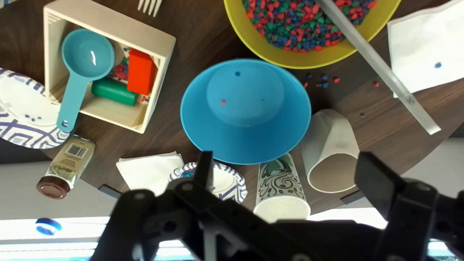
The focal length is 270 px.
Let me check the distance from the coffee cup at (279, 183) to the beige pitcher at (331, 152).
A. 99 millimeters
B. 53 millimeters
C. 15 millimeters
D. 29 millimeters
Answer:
A. 99 millimeters
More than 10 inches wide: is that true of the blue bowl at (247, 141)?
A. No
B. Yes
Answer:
A. No
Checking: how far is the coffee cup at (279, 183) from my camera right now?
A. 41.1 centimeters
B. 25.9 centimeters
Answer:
A. 41.1 centimeters
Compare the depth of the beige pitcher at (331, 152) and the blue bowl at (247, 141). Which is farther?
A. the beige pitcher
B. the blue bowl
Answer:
B. the blue bowl
